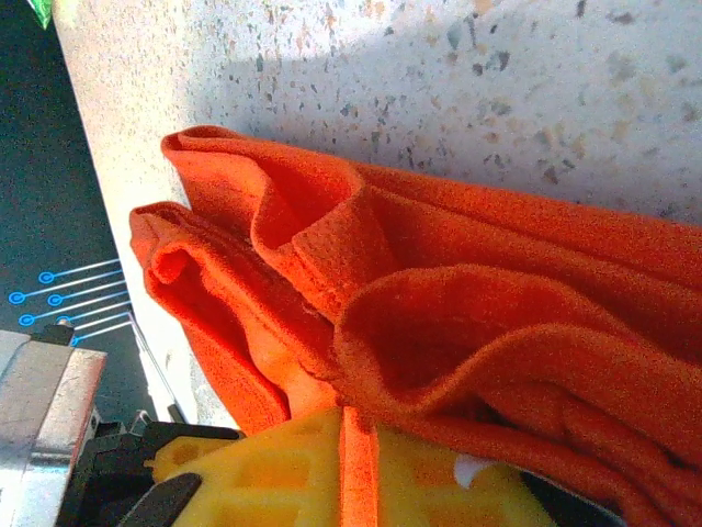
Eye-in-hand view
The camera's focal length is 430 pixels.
Depth estimate for the spot at (x=380, y=406), please. In meters, please. -> 0.070 metres
Depth estimate for the spot at (x=479, y=103), please. In meters, please. -> 0.069 metres
Depth estimate for the spot at (x=432, y=461), please. In meters, please. -> 0.067 metres
Depth estimate for the spot at (x=21, y=488), please. In meters, please. -> 0.114 metres
